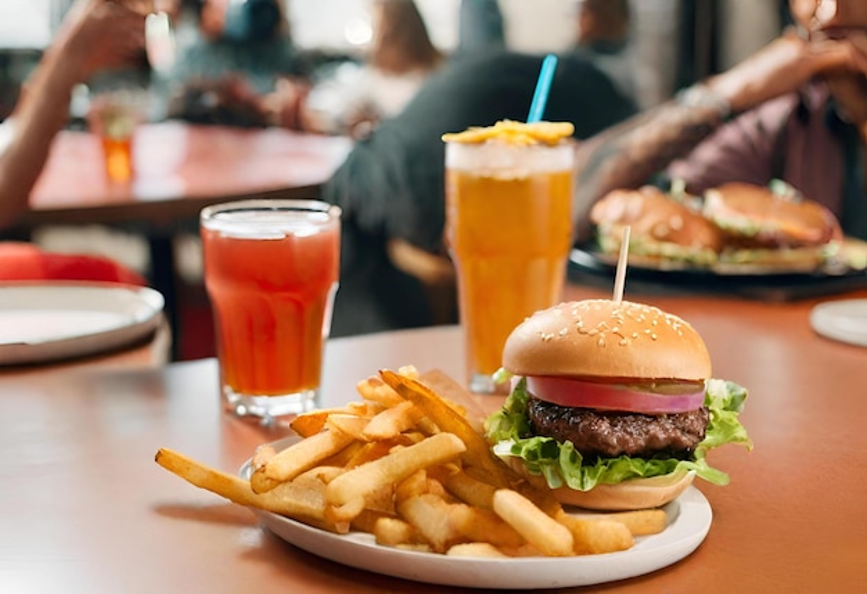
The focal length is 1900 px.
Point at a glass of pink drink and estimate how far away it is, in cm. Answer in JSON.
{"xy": [270, 299], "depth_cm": 114.6}
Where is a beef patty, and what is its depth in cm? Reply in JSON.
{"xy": [619, 429], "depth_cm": 90.6}
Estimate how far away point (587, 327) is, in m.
0.932
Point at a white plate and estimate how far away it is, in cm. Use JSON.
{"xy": [507, 571], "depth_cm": 82.7}
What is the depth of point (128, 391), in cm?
118.6
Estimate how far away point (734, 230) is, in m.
1.639
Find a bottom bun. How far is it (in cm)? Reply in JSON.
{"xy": [619, 490], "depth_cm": 90.2}
